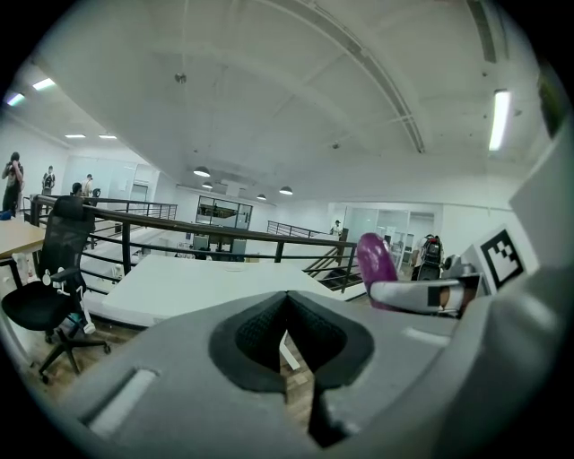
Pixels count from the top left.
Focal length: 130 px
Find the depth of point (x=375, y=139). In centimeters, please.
281.8 centimeters
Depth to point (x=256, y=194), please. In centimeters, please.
711.8 centimeters
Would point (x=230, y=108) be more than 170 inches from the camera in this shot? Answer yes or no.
no
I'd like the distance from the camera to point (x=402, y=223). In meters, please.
4.467 meters
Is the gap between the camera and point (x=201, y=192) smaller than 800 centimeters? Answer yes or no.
yes
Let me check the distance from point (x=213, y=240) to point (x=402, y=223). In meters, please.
9.539 meters
